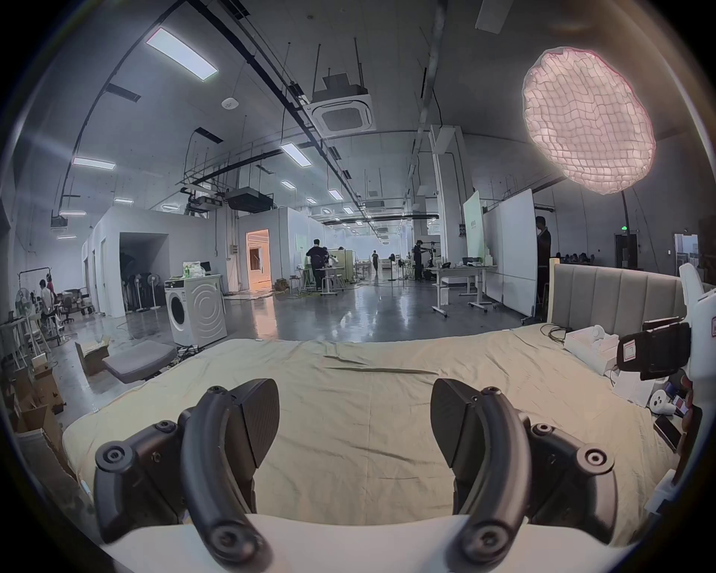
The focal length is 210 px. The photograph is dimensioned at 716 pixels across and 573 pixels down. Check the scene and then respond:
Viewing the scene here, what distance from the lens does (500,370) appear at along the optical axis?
1.976ft

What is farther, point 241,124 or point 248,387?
point 241,124

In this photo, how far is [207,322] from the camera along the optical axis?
211.2cm

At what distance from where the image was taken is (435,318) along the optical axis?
3.045 meters

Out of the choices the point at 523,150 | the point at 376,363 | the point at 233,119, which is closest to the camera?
the point at 376,363

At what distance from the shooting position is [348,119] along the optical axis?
275.9 centimetres

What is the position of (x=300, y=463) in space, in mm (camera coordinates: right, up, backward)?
(-120, -365, -328)

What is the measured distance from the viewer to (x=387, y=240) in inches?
285.45

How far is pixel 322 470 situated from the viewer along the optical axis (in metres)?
0.314

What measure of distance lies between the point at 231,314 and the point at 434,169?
285.84 inches

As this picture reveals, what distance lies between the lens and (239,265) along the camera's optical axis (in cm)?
707.1

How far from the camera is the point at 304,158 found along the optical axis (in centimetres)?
427.7

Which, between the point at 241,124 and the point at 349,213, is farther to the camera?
the point at 349,213

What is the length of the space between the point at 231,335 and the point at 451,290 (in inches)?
189.30

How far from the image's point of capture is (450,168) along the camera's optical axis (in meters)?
5.291

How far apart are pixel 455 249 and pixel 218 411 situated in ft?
20.489

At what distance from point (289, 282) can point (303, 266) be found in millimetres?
768

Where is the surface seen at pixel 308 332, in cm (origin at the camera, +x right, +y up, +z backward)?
(-68.2, -62.2, -285.5)

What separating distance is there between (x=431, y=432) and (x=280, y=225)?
7.496 m

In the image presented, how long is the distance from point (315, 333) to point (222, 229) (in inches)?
240.26

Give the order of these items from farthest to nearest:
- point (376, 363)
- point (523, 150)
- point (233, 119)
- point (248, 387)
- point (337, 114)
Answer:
1. point (523, 150)
2. point (233, 119)
3. point (337, 114)
4. point (376, 363)
5. point (248, 387)

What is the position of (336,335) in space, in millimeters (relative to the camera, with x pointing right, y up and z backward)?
(-277, -619, -2677)

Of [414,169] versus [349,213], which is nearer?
[414,169]
